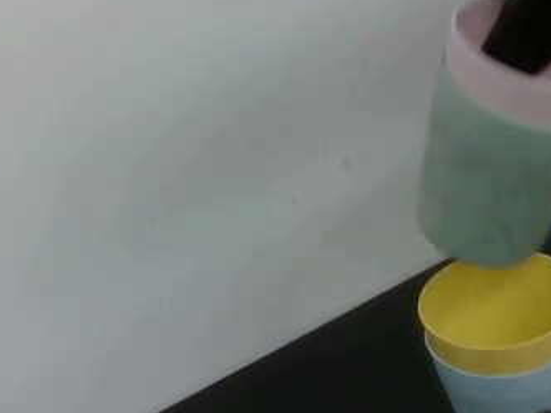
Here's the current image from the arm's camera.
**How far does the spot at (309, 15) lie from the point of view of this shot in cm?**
62.6

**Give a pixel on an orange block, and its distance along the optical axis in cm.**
not in frame

